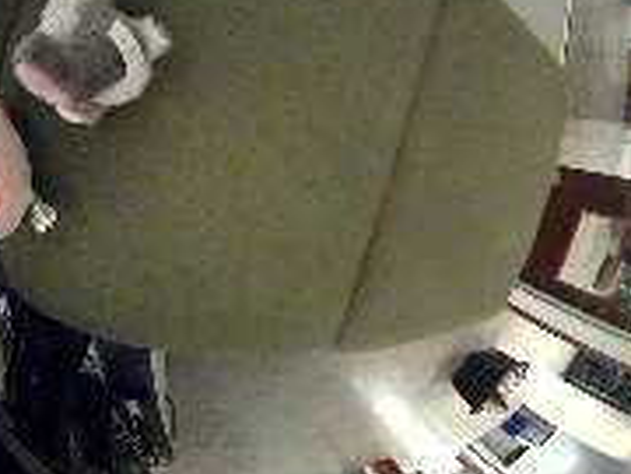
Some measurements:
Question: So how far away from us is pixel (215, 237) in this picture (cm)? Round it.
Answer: 32

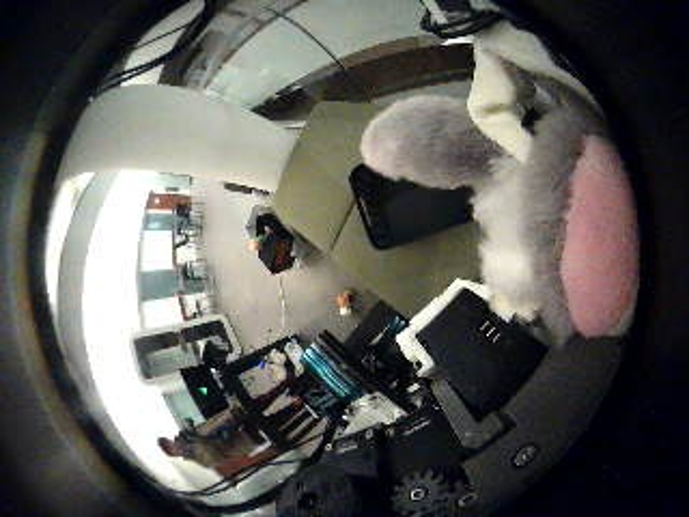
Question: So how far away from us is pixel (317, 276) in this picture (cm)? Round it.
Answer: 141

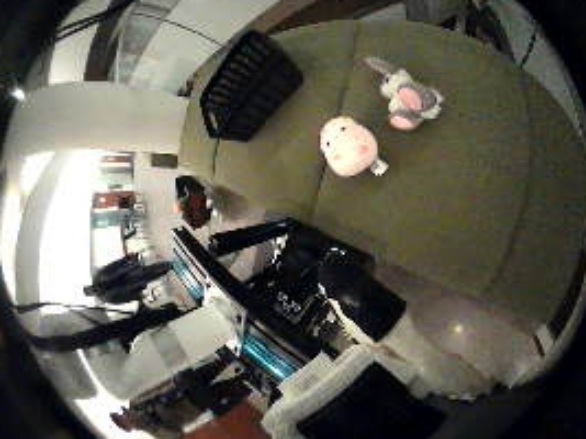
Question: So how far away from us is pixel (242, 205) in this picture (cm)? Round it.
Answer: 132

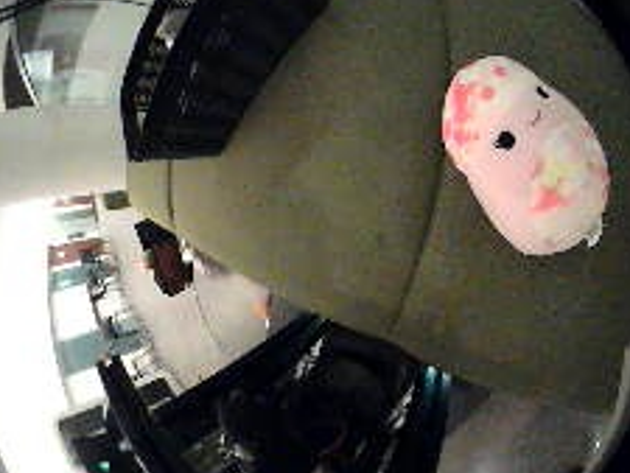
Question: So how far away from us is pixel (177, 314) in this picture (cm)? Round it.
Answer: 173

